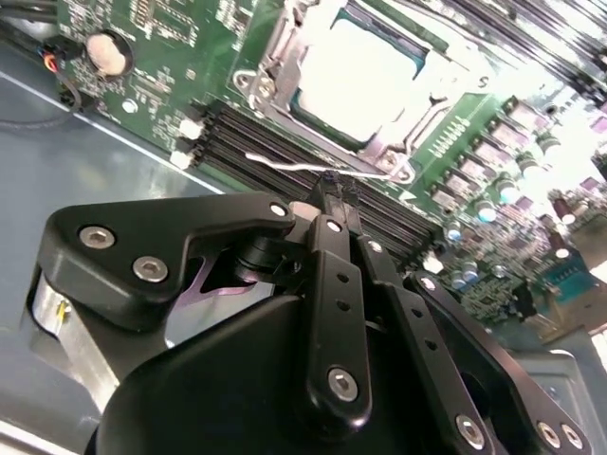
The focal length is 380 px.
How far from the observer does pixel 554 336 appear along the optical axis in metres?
0.202

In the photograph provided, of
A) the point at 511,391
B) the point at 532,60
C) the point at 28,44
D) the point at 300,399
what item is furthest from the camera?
the point at 28,44

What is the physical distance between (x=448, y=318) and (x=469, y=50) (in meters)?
0.112

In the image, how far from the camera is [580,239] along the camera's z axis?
18.7 cm

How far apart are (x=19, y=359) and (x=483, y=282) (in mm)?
228

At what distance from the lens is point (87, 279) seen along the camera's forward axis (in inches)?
2.60

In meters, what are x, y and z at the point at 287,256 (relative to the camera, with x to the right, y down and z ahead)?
(-0.004, 0.009, 0.112)

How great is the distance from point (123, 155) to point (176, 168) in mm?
29

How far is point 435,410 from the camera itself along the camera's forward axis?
0.216 ft

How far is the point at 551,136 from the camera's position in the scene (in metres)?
0.167

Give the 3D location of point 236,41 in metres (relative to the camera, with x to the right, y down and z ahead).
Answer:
(-0.030, -0.085, 0.173)

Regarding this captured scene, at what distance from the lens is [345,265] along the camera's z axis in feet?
0.322

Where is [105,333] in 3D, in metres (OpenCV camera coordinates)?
(-0.035, 0.019, 0.067)

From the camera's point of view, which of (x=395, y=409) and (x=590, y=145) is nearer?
(x=395, y=409)

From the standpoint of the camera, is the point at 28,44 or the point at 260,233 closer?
the point at 260,233

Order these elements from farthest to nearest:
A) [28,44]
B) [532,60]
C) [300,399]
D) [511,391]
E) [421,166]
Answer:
[28,44] → [421,166] → [532,60] → [511,391] → [300,399]

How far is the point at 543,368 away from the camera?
0.602 ft

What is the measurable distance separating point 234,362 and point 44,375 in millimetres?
95

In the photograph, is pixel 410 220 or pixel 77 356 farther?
pixel 410 220

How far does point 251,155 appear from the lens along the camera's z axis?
20.6 centimetres

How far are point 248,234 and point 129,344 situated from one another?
0.143 ft

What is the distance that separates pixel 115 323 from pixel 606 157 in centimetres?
20.4

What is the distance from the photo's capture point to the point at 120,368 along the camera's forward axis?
63 millimetres
